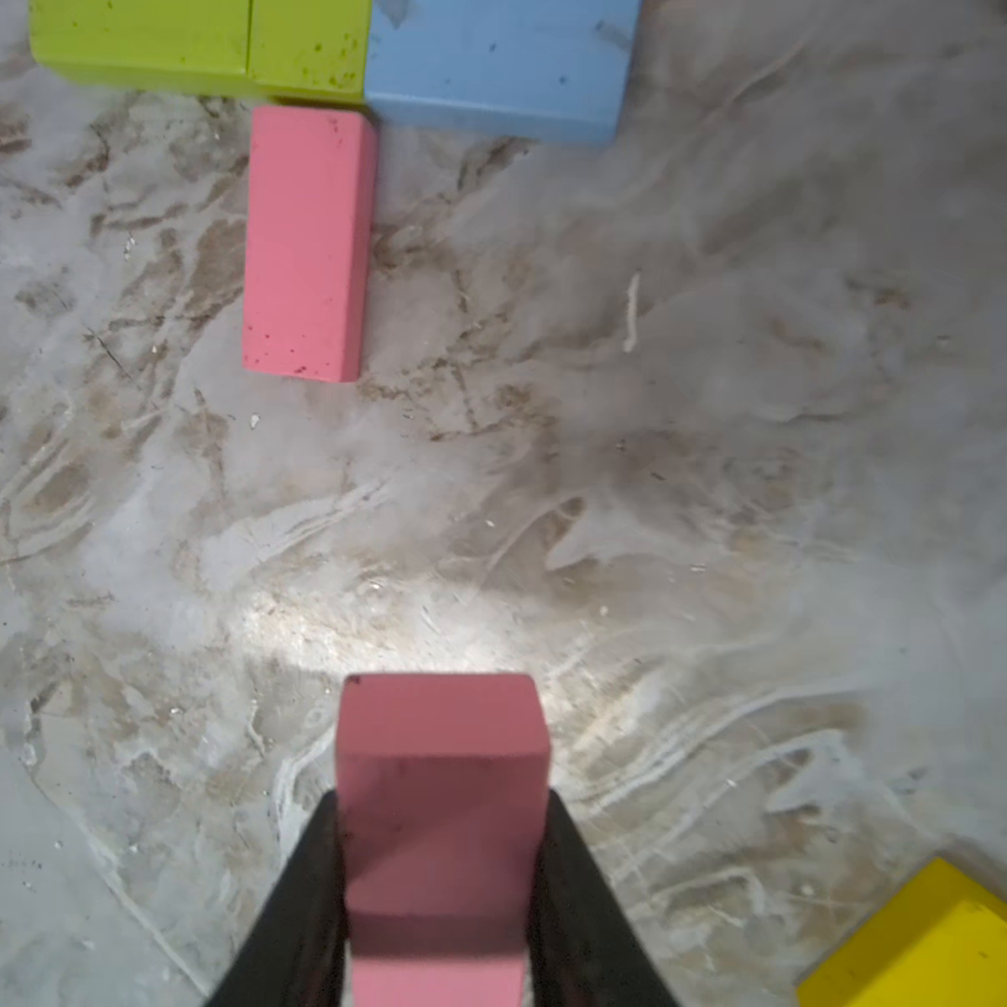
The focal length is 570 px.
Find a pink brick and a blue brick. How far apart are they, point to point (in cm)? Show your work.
Pink brick: pixel (311, 176), depth ≈ 14.0 cm
Blue brick: pixel (513, 68), depth ≈ 12.9 cm
Offset across the image ≈ 5.1 cm
Depth offset = 14.0 - 12.9 = 1.1 cm
Total distance = √(offset across the image² + depth offset²) = √(5.1² + 1.1²) = 5.2 cm
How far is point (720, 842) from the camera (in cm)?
17.2
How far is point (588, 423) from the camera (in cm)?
15.5
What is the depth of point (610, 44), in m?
0.125
